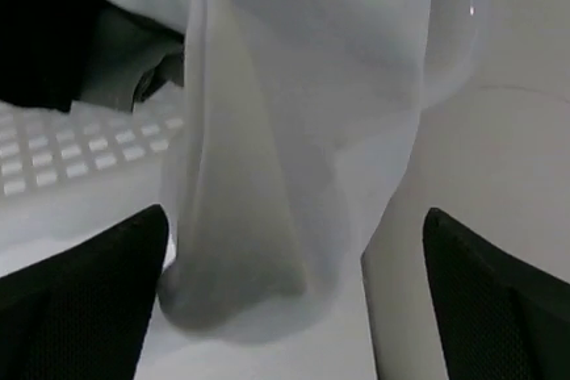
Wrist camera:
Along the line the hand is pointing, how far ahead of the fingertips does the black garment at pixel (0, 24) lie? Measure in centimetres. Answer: 7.3
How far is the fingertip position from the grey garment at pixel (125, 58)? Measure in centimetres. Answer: 12.0
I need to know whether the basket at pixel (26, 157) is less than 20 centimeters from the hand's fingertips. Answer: Yes.
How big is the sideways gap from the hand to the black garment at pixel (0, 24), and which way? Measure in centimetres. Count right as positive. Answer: -10.9
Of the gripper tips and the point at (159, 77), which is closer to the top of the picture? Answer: The point at (159, 77).
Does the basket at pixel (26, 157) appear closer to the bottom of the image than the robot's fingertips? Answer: No.
